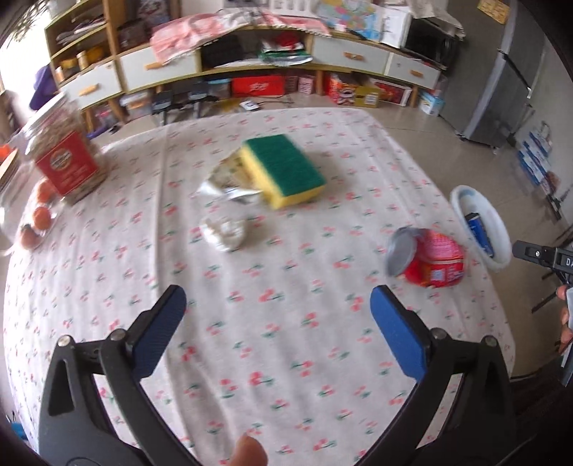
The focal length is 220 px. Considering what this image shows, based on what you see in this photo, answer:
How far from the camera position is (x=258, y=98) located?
100.2 centimetres

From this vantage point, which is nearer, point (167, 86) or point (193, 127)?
point (193, 127)

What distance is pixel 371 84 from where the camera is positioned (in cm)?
104.1

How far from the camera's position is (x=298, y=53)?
821 millimetres

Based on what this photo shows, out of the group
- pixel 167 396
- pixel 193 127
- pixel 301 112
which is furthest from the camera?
pixel 301 112

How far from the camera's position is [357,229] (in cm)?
22.9

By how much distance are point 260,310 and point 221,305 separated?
1.37 inches

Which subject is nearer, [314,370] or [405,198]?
[314,370]

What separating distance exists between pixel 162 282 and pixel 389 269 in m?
0.219

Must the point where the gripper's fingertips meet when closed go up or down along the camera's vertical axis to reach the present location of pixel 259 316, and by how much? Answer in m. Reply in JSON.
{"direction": "down", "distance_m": 0.042}

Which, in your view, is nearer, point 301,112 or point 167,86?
point 301,112

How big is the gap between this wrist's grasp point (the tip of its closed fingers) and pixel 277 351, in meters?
0.075

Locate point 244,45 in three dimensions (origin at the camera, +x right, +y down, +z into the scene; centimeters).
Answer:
(-16.9, -92.8, 84.9)

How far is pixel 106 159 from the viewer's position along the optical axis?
0.264 m

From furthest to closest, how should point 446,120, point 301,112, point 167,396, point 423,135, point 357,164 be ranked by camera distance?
point 446,120
point 423,135
point 301,112
point 357,164
point 167,396

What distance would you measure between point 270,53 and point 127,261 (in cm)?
106.2

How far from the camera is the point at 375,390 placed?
0.455 feet

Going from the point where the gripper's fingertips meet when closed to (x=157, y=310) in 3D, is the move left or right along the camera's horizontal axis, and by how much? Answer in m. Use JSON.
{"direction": "left", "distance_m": 0.051}

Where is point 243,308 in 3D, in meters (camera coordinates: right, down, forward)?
(-0.029, 0.071, 0.179)

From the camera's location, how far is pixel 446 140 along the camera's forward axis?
1023 mm

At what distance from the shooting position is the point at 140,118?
91.2 cm

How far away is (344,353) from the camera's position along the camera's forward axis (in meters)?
0.160

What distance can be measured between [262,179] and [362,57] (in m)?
1.159

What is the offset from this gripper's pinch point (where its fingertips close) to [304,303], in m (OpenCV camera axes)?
(0.024, 0.034, 0.054)

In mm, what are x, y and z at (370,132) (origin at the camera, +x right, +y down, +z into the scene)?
(163, -163, 339)

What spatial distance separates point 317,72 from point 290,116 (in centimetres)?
90.1

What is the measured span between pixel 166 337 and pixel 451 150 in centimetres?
150.2
